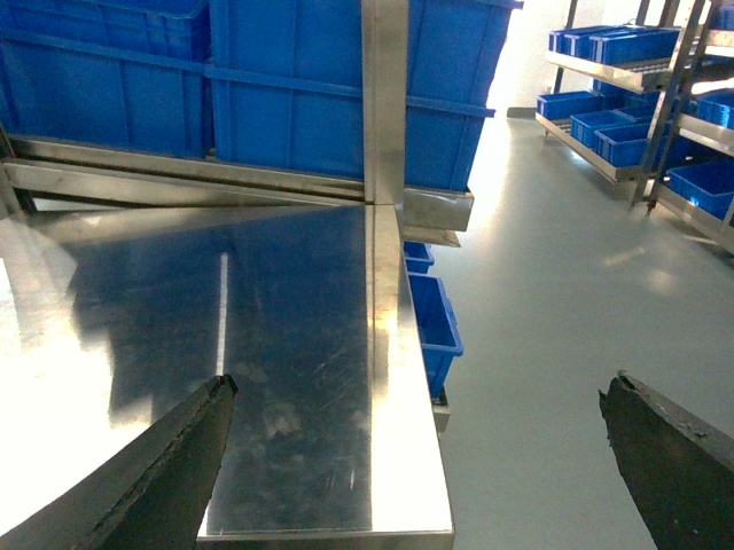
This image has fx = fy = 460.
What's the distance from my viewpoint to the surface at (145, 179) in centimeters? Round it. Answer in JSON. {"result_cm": 75}
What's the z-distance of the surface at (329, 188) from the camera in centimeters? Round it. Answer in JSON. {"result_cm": 80}
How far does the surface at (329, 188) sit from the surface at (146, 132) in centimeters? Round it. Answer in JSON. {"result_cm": 36}
